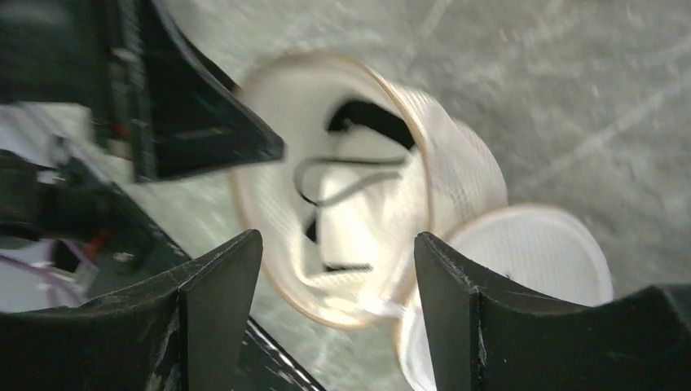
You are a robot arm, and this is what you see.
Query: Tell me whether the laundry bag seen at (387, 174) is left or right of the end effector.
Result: right
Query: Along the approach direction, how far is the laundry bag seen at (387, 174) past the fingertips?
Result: 11.2 centimetres
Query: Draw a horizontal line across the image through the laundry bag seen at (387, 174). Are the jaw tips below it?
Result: yes
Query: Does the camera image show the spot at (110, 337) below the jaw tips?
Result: yes
